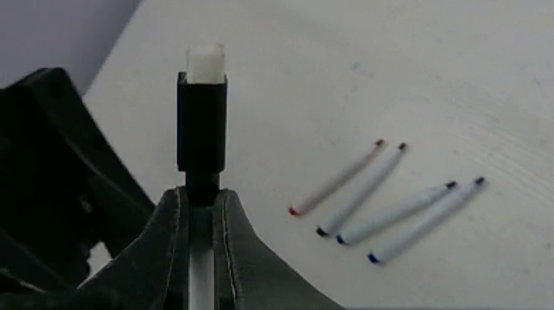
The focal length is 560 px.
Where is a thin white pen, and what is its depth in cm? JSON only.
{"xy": [386, 169], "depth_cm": 38.3}
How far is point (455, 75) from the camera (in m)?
0.374
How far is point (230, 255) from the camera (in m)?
0.096
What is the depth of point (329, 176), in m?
0.416
